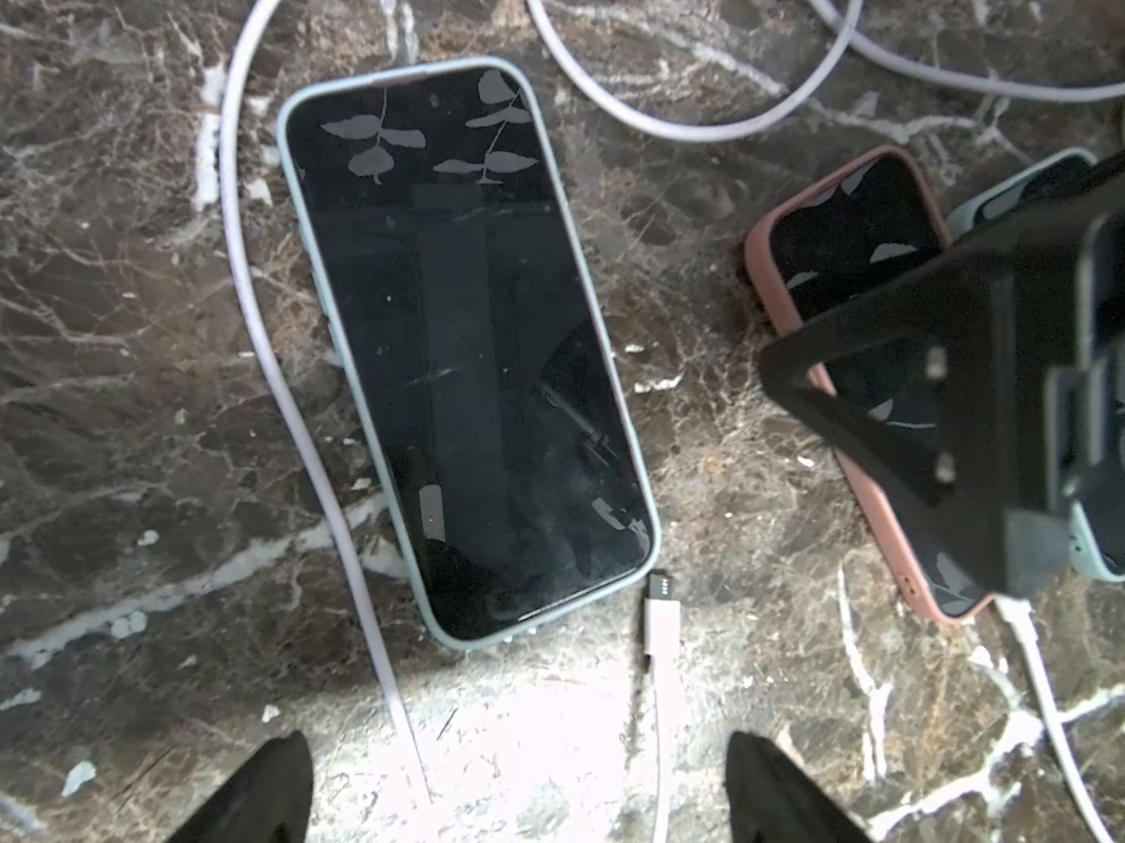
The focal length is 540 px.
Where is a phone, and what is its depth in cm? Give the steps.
Position in the image: (420, 165)
Edges: (390, 71), (553, 619)
Span in pixels = √((553 − 390)² + (619 − 71)²) = 572 px
Real span ≈ 15.4 cm
Depth = focal length × real span ÷ span in pixels = 540 × 15.4 ÷ 572 = 14.5 cm
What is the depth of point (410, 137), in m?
0.15
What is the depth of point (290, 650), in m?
0.15
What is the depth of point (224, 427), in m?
0.14
